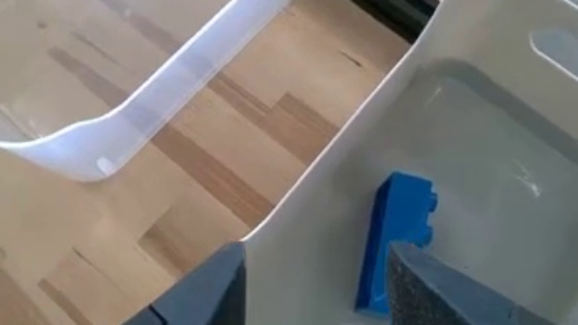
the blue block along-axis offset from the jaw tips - 0.120 m.
